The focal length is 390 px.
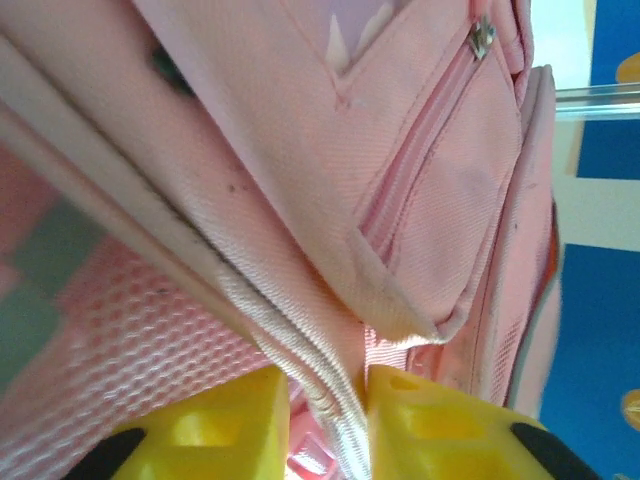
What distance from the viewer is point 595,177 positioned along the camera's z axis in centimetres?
63.3

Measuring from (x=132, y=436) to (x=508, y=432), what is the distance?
2.34 inches

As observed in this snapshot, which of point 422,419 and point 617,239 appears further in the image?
point 617,239

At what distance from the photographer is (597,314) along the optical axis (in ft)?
1.985

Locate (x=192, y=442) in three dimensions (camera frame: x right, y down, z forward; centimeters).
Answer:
(-2.2, 3.6, 6.8)

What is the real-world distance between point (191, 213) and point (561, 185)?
727 mm

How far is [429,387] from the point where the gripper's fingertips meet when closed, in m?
0.026

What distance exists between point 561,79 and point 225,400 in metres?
0.728

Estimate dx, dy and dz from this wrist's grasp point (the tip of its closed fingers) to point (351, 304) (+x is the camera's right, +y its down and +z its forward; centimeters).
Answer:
(0.6, -1.8, 0.7)

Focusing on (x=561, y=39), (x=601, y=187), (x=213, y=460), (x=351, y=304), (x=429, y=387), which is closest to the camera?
(x=213, y=460)

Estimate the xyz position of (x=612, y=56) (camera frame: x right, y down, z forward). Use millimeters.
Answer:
(404, -251, 540)

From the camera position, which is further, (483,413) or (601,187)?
(601,187)

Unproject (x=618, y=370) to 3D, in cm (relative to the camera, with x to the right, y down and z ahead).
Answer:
(44.5, 19.9, 58.2)

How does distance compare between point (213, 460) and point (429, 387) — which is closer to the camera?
point (213, 460)

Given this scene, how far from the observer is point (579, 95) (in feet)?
2.094

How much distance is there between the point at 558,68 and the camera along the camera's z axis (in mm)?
590

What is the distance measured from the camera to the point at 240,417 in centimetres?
6.8

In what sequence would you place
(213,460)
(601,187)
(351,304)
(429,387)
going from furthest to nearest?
(601,187) > (351,304) > (429,387) > (213,460)

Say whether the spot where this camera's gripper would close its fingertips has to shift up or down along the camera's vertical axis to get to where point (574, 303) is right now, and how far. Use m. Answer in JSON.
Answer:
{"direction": "down", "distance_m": 0.070}

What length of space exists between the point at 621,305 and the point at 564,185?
0.206m

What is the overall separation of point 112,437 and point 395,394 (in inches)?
1.96

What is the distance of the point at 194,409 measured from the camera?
0.071 meters

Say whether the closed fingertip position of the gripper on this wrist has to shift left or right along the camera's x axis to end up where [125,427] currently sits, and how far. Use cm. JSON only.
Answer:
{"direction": "left", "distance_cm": 3.5}

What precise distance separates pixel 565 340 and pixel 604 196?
0.239m

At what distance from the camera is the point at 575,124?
0.659 m

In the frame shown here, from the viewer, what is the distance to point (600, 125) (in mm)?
640

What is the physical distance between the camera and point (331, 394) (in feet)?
0.309
